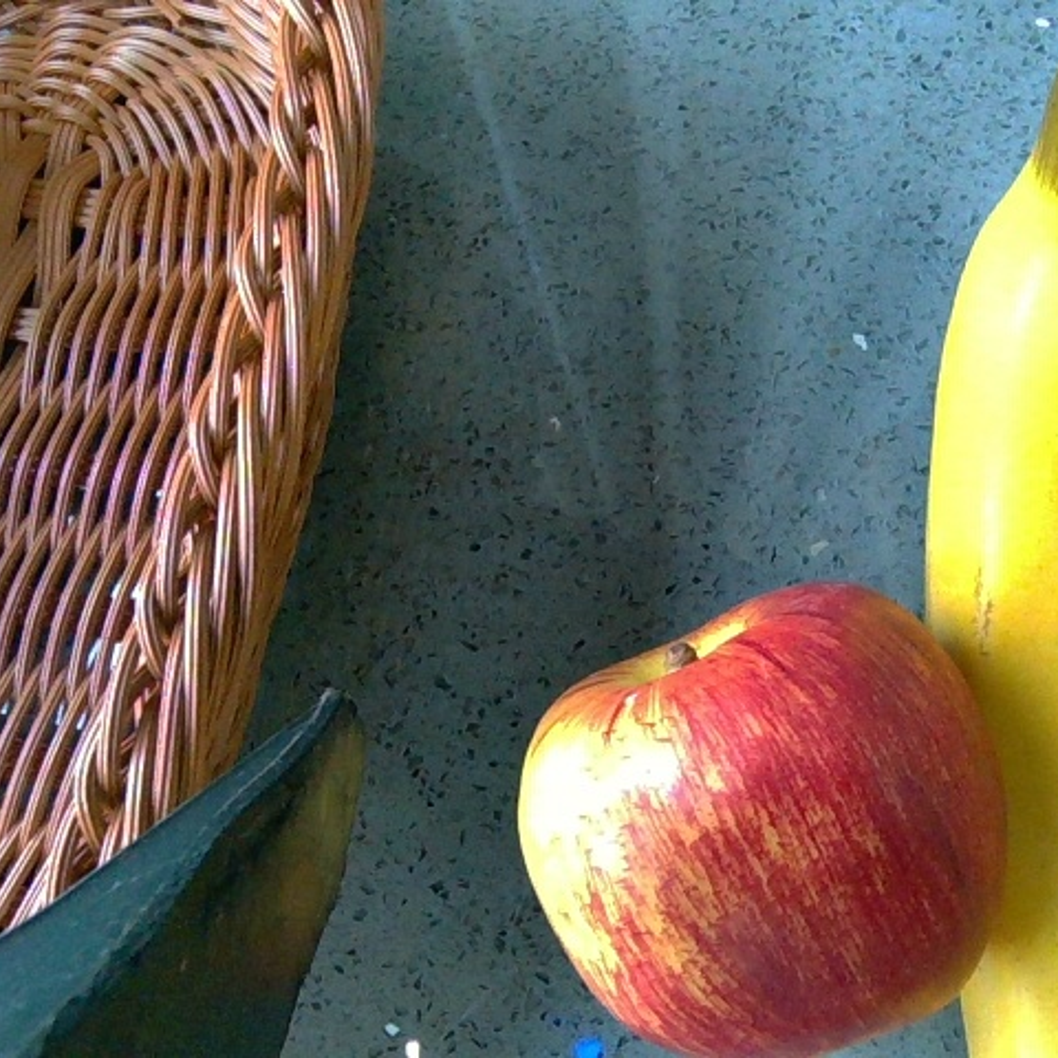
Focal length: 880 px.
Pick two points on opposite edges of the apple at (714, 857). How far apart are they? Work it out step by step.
Physical size ≈ 6.9 cm
Endpoints: (550, 923), (990, 747)
Size in the image = sqrt((990 - 550)^2 + (923 - 747)^2) = 474 px
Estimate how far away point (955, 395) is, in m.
0.15
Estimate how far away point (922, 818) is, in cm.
11.3
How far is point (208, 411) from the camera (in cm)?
12.9
